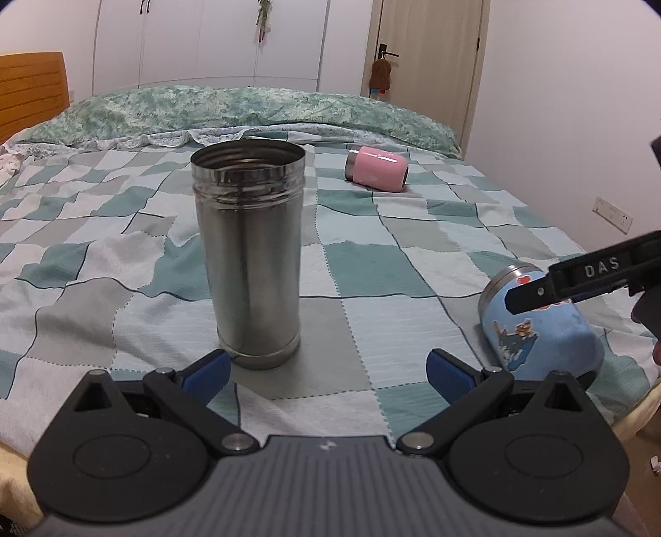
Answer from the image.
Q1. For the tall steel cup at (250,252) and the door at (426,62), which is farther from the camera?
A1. The door

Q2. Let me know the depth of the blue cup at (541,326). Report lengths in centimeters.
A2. 18.1 centimeters

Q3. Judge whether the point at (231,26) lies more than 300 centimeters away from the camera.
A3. No

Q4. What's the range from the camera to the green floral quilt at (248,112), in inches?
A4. 33.7 inches

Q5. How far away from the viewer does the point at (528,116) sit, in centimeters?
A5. 149.8 centimeters

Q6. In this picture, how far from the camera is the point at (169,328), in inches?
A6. 8.6 inches

